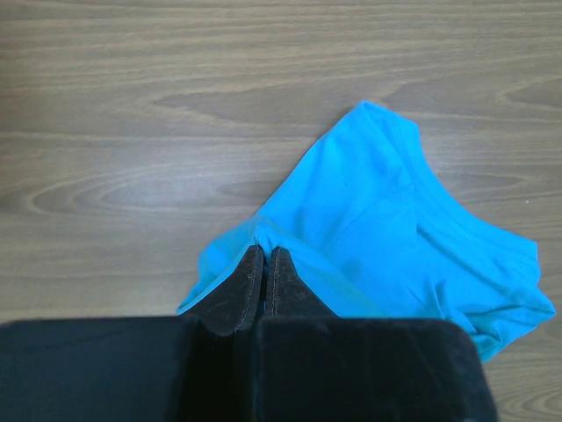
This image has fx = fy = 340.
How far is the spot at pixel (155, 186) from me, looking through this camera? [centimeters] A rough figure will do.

Approximately 28 cm.

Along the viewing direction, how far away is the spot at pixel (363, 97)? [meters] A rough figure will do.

Approximately 0.29 m.

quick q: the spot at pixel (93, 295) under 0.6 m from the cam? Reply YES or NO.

YES.

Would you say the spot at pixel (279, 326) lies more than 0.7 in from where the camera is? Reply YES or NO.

YES.

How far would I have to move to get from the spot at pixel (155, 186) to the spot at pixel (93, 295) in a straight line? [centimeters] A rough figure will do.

Approximately 11 cm.

